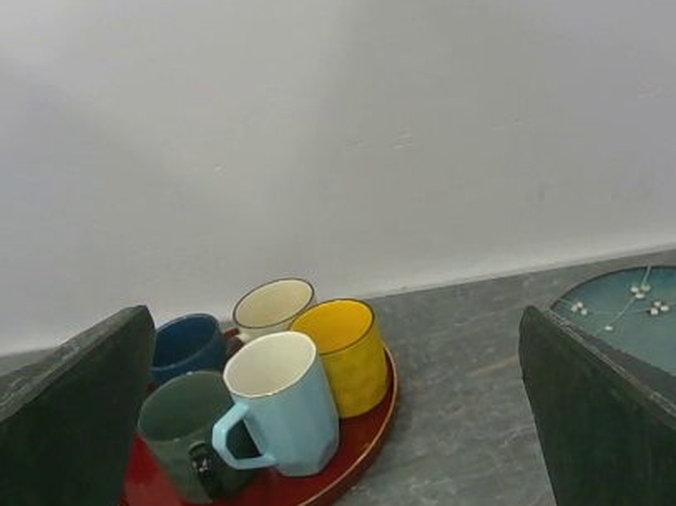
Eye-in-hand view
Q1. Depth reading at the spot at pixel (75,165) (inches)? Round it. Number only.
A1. 32

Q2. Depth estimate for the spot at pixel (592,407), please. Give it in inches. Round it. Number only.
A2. 4

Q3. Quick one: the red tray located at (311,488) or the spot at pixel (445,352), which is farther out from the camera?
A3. spot at pixel (445,352)

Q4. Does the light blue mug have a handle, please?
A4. Yes, the light blue mug has a handle.

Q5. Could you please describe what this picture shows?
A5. Several colourful mugs and cups sit together on a round tray on a grey surface against a pale wall, with part of a decorated round item at the right and dark gripper fingers at both sides.

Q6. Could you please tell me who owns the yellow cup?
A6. Sorry, the photo can't show that.

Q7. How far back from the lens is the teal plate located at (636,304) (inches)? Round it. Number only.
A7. 26

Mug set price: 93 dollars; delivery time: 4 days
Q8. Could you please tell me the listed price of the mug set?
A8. 93 dollars

